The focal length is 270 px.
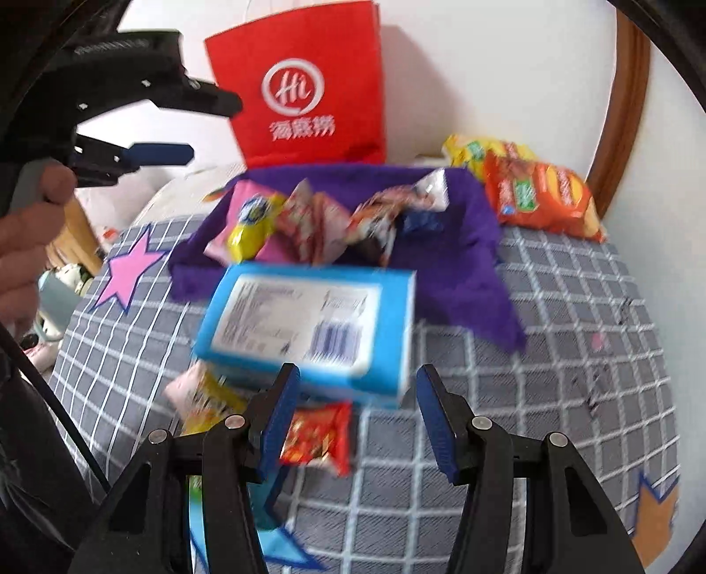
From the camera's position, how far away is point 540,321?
0.22m

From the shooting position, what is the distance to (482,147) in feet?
1.07

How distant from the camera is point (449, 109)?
14.42 inches

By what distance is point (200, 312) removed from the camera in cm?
26.0

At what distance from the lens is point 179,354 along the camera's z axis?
0.762ft

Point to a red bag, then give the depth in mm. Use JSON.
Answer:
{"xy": [304, 88], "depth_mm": 266}

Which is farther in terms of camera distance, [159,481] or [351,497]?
[351,497]

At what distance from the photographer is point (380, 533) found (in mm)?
137

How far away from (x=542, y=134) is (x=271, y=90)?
480 mm

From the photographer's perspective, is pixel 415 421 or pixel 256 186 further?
pixel 256 186

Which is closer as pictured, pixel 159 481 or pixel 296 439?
pixel 159 481

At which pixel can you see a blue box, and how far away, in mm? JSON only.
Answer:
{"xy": [309, 322], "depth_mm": 177}

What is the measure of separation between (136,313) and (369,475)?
0.33 meters

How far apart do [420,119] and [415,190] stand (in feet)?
0.81

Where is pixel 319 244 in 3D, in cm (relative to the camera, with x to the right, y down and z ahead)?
(-3.8, -5.4, 25.6)

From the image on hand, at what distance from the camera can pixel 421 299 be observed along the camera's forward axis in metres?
0.22

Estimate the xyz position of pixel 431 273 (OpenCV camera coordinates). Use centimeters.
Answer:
(7.2, -2.7, 26.2)

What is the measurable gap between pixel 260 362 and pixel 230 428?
0.10 metres

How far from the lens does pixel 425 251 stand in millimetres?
281
